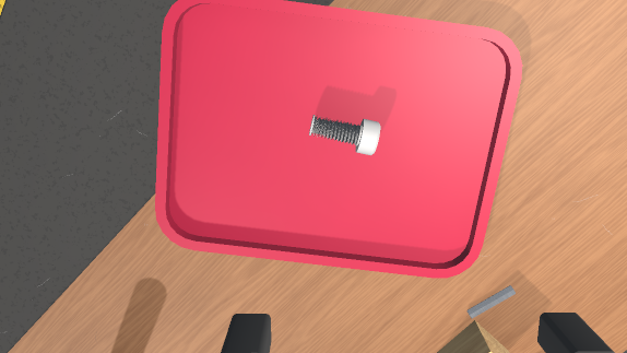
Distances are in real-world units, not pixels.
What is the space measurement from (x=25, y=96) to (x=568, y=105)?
40.2 centimetres

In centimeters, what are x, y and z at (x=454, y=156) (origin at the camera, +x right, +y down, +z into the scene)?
(10.7, -1.5, 39.7)

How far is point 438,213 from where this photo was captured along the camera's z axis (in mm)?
410

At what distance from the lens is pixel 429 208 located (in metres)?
0.41

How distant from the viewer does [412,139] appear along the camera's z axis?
0.39 meters

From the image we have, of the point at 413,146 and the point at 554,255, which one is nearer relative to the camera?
the point at 413,146

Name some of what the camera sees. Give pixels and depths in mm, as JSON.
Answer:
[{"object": "bolt", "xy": [349, 132], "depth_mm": 375}, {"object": "tray", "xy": [312, 185], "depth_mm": 405}]

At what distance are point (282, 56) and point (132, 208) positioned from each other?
0.17 m

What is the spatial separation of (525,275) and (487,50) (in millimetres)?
185

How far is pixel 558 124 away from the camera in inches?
15.43

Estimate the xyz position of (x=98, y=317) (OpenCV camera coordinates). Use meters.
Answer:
(-0.179, 0.118, 0.444)

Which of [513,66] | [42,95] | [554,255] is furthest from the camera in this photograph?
[554,255]

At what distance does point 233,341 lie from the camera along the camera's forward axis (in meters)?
0.12

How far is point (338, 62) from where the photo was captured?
379 millimetres

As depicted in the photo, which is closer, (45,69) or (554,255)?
(45,69)

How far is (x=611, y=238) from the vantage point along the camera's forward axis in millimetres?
418

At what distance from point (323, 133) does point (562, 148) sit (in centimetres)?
18.2

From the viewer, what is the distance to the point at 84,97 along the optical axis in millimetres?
393
